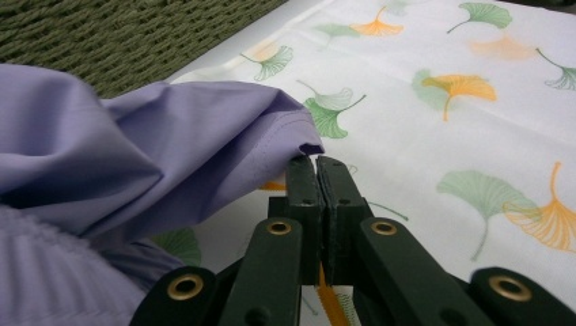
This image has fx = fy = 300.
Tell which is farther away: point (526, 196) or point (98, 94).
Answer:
Point (98, 94).
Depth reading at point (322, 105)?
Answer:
246 mm.
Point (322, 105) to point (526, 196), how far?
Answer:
149 mm.
